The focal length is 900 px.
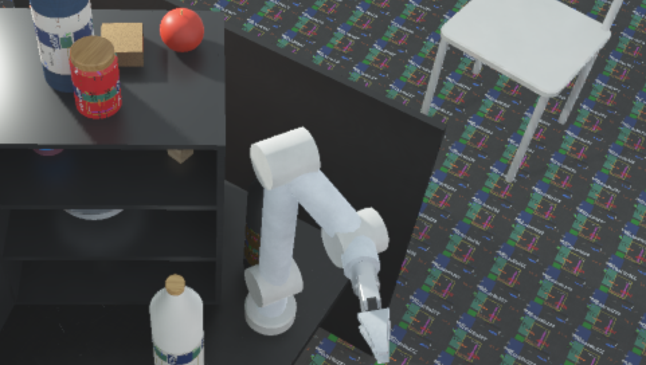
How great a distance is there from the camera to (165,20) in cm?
145.4

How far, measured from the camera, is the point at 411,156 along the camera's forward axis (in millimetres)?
2057

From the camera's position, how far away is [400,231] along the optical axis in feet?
7.429

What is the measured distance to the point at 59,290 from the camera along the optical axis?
171.6 centimetres

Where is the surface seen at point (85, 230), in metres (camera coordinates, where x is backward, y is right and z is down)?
(-1.624, -0.436, 0.088)

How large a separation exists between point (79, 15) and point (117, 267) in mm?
618

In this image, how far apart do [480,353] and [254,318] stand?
129.3 cm

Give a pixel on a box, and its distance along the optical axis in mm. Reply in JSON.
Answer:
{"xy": [125, 42], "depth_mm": 1449}

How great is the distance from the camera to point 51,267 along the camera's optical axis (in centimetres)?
174.6

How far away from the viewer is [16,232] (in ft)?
5.263

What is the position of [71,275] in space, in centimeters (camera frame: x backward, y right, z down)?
(-173.9, -49.5, 18.4)

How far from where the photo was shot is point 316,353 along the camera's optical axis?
274.2 cm

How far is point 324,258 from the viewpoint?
1.843 meters

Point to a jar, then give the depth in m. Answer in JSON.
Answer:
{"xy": [96, 77], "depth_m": 1.307}
